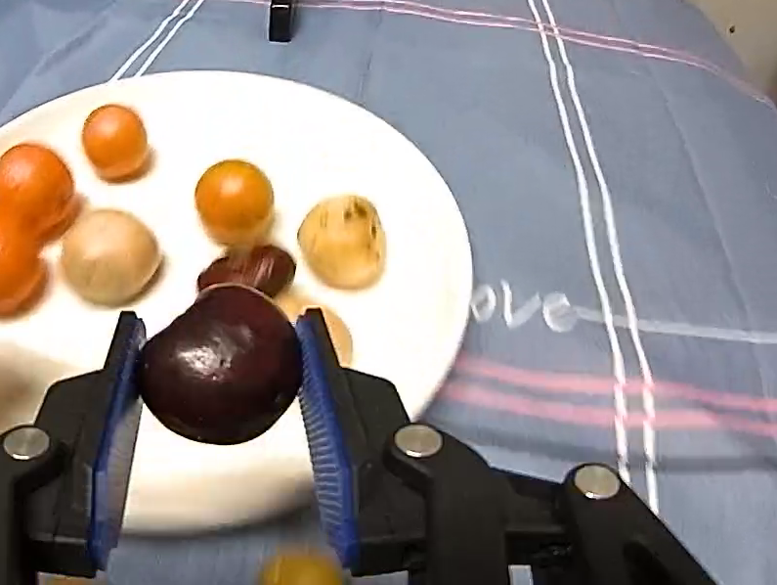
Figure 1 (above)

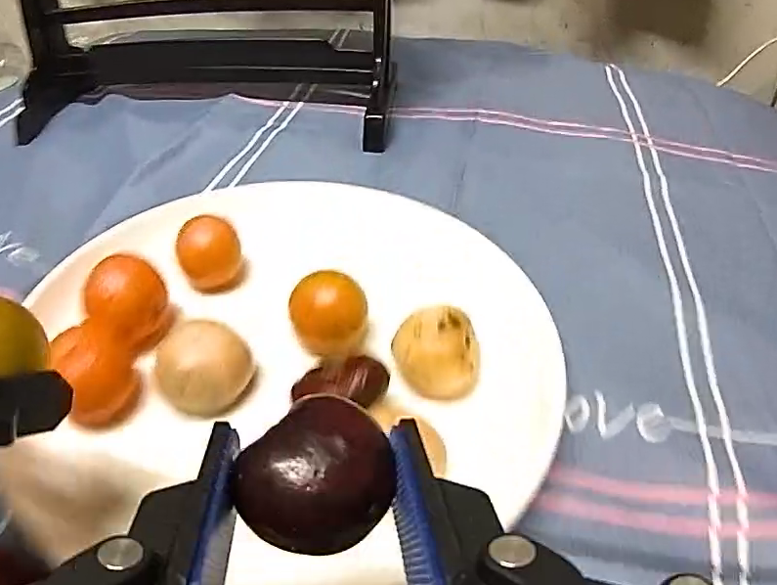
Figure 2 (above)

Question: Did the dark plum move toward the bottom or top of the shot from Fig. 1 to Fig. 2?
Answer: bottom

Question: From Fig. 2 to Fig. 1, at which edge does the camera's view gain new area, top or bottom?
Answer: bottom

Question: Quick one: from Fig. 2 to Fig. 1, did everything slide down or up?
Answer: up

